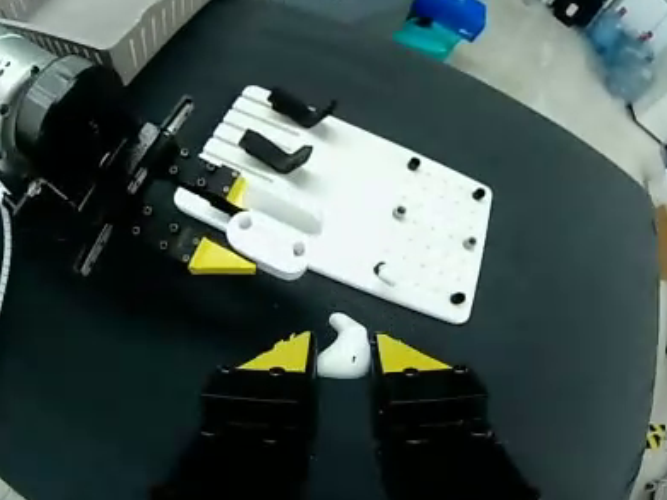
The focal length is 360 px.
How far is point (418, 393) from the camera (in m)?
0.090
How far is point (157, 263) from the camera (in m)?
0.286
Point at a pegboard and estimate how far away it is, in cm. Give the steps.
Position in the image: (396, 210)
Opposite edges: (207, 144), (481, 261)
Size in pixels = √((481 - 207)² + (261 - 144)²) = 298 px
Physical size ≈ 29.9 cm
Distance = focal length · physical size / size in pixels = 360 · 29.9 / 298 = 36.1 cm
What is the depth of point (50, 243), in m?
0.264
